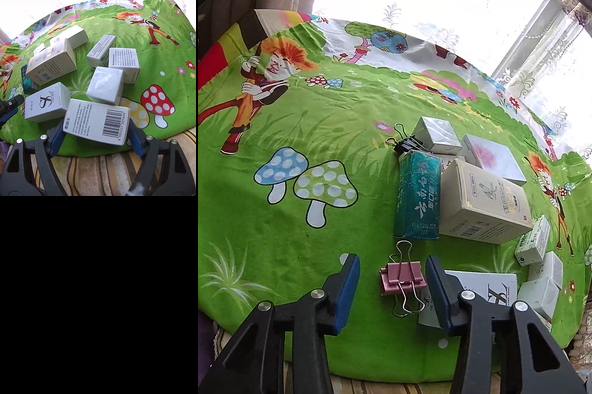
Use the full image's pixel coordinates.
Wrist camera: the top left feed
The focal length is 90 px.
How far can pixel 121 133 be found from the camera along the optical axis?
0.08 meters

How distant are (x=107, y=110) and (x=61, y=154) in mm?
107

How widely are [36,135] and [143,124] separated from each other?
189 millimetres

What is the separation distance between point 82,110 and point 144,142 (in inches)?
2.71

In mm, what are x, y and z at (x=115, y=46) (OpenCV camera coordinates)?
(35, -102, 165)

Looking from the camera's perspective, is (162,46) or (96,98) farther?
(162,46)

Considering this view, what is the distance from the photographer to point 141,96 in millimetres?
130

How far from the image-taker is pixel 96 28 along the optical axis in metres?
0.22

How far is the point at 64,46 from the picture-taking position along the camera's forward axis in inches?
5.18

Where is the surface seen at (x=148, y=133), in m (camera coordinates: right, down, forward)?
(0.068, 0.048, 0.105)

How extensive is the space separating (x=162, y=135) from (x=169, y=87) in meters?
0.08

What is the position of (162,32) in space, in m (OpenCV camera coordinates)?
(0.199, -0.196, 0.175)

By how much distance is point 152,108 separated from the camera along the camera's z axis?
0.12 meters

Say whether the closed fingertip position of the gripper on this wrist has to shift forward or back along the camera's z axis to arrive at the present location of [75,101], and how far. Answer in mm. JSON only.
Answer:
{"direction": "back", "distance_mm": 30}

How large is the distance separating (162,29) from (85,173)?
0.40 metres

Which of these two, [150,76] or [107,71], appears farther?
[150,76]

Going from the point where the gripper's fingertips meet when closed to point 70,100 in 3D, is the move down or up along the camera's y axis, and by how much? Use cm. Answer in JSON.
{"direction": "up", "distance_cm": 2.7}

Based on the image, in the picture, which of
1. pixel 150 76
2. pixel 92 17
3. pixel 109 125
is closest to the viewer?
pixel 109 125

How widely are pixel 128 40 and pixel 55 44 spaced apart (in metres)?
0.16

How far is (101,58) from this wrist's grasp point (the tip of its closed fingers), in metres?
0.09

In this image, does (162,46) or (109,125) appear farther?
(162,46)

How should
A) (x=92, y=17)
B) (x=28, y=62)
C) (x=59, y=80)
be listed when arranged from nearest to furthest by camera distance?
(x=59, y=80), (x=28, y=62), (x=92, y=17)

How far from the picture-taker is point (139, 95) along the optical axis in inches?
5.19

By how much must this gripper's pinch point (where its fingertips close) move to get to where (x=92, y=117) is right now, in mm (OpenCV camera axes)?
(-5, -11, -39)

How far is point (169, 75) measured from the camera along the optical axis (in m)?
0.13

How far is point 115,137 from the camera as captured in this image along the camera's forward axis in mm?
82

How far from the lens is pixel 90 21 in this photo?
0.25m
